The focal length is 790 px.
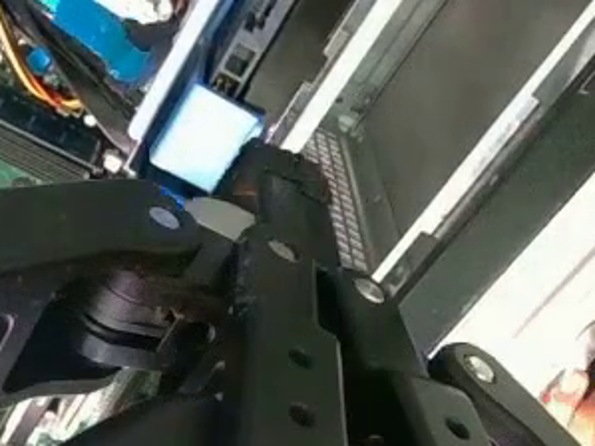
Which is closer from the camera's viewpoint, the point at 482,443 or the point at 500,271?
the point at 482,443

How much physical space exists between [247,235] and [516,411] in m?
0.046

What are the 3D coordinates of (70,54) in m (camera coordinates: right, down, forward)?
(-0.084, -0.062, 0.286)

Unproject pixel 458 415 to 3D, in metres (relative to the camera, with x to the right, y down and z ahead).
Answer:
(0.019, 0.023, 0.098)

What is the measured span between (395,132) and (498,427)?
0.227 m

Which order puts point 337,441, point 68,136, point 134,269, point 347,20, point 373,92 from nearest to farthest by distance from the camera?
point 337,441 < point 134,269 < point 347,20 < point 68,136 < point 373,92

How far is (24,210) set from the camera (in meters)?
0.094

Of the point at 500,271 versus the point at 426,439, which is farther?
the point at 500,271

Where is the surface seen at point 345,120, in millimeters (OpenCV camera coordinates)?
(22, -48, 377)

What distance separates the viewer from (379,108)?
1.190 ft

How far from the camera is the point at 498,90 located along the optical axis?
261 millimetres

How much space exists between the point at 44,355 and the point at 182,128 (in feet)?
0.381

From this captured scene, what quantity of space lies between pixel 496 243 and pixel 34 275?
5.91 inches

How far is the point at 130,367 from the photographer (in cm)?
11.1

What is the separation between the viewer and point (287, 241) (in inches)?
4.88

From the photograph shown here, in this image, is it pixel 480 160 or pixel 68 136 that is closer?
pixel 480 160

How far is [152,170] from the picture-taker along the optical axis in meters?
0.225

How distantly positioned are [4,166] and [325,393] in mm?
318

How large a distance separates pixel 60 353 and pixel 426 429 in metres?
0.049

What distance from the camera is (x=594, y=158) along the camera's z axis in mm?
203

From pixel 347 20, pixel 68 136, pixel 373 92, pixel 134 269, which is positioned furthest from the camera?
pixel 373 92

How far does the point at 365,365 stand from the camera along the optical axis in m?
0.109

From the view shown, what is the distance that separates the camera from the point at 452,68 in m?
0.305
